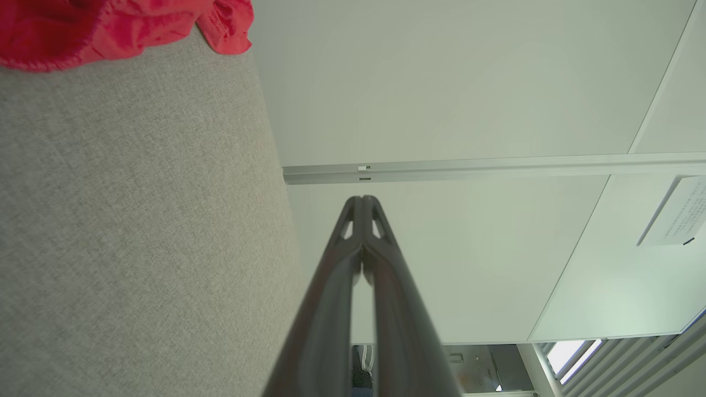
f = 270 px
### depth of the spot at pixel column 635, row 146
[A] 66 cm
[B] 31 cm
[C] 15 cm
[A] 66 cm

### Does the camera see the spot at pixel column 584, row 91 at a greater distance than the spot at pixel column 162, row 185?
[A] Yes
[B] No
[A] Yes

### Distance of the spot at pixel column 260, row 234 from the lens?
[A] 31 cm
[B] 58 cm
[A] 31 cm

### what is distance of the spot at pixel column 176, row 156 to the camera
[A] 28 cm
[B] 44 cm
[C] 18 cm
[C] 18 cm

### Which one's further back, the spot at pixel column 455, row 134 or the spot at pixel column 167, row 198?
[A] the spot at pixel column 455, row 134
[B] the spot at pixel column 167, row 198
[A] the spot at pixel column 455, row 134

